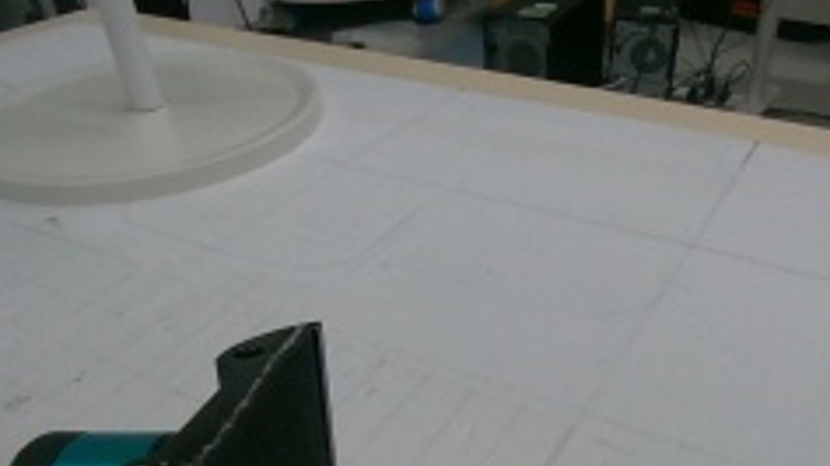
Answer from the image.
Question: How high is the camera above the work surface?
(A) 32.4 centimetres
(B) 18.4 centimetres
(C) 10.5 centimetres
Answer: B

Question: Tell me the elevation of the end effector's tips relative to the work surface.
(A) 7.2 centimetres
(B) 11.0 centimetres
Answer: B

